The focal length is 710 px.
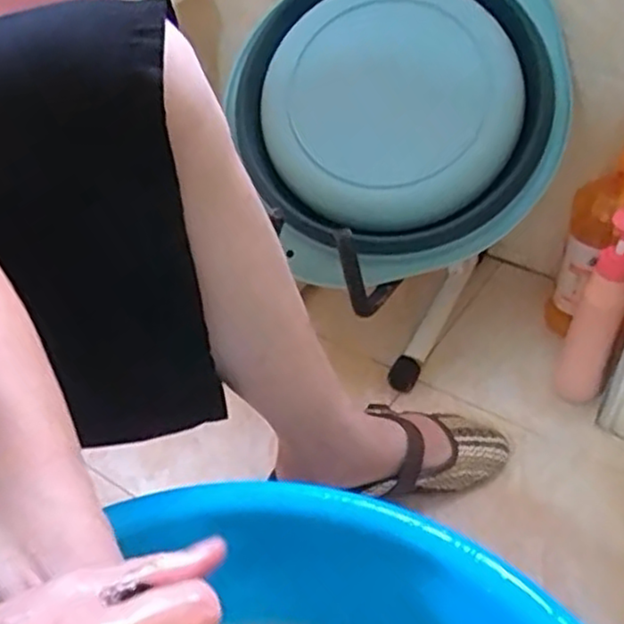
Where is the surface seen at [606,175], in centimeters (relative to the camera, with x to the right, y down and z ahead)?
(32.8, -15.3, 78.5)

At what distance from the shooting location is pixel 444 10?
2.472ft

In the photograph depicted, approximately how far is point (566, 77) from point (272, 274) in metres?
0.438

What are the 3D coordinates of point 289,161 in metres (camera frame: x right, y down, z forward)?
(-0.024, -0.162, 0.760)

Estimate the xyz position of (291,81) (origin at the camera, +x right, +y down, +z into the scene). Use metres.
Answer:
(-0.023, -0.256, 0.779)

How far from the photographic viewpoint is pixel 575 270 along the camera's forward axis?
2.691 ft

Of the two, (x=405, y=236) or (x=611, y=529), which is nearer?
(x=611, y=529)

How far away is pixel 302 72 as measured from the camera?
2.561ft

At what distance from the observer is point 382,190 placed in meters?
0.745

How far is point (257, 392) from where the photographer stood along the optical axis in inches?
22.94

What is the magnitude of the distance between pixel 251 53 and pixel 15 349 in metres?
0.569

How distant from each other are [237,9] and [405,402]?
1.966ft

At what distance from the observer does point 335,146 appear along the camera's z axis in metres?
0.753

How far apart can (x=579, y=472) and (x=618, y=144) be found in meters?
0.350

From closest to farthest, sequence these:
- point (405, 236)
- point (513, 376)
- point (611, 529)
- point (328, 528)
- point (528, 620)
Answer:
point (528, 620), point (328, 528), point (611, 529), point (405, 236), point (513, 376)

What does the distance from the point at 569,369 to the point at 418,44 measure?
15.64 inches

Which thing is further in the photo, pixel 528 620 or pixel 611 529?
pixel 611 529

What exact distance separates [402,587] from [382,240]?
365 millimetres

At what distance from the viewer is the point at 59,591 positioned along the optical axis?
0.876 ft

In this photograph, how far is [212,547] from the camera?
0.305 meters

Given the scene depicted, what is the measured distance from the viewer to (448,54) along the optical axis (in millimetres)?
753

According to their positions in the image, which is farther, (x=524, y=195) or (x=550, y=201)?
(x=550, y=201)

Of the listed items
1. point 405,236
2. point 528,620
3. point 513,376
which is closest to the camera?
point 528,620
